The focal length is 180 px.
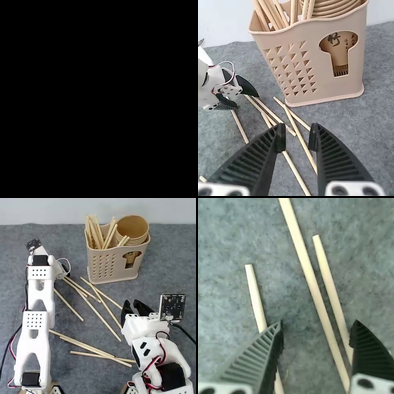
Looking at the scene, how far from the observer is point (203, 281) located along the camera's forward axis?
106 mm

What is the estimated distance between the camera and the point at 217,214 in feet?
0.326

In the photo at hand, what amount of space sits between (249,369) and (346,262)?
8.2 centimetres

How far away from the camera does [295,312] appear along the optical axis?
11.9 centimetres

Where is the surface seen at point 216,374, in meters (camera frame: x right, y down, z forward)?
(-0.034, 0.034, 0.081)

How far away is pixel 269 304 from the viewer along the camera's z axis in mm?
115

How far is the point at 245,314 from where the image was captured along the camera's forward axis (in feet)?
0.375

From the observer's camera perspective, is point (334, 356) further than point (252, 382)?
Yes

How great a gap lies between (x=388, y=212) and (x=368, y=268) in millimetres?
36

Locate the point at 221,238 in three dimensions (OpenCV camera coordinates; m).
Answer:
(-0.041, -0.032, 0.102)

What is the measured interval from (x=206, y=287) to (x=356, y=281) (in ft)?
0.304

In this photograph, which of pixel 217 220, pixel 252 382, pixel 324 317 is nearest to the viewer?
pixel 252 382

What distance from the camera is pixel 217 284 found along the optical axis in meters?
0.108

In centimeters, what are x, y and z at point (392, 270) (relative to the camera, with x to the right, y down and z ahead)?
(6.5, -1.7, 12.3)

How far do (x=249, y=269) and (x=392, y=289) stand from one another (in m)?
0.096

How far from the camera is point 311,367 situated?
13.0 centimetres

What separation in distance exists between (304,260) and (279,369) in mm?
75

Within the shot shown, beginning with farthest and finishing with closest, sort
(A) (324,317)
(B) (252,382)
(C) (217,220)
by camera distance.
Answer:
(A) (324,317)
(C) (217,220)
(B) (252,382)

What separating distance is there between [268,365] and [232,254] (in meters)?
0.064

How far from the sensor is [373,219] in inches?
4.47

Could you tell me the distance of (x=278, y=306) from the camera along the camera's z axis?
11.6 centimetres

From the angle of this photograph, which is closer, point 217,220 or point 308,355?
point 217,220

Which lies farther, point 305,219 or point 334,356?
point 334,356
